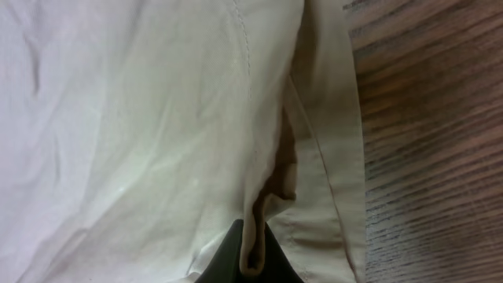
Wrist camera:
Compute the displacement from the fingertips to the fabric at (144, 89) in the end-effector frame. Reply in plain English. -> Seen from the gripper's frame, the fingertips reach the fabric at (144, 89) by moving 5.9 cm left, 3.8 cm up and 6.9 cm forward.
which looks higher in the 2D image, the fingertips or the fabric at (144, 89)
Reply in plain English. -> In the 2D image, the fabric at (144, 89) appears higher than the fingertips.
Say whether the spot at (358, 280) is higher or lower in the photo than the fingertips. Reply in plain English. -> In the photo, the spot at (358, 280) appears lower than the fingertips.
